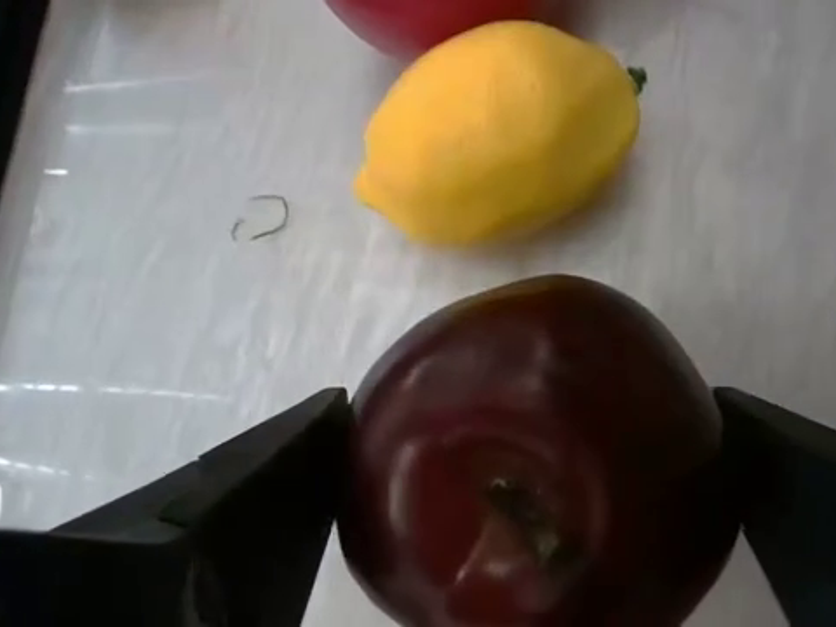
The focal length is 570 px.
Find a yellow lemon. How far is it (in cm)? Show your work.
Pixel: (498, 129)
Edge pixels: (418, 241), (575, 36)
Apparent size = √((575 − 418)² + (241 − 36)²) = 258 px
Physical size ≈ 5.8 cm
Distance = focal length × physical size / apparent size = 570 × 5.8 / 258 = 12.8 cm
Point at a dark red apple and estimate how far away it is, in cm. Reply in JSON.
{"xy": [535, 455], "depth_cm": 7.7}
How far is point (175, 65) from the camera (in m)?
0.199
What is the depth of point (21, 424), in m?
0.186
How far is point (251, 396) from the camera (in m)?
0.171
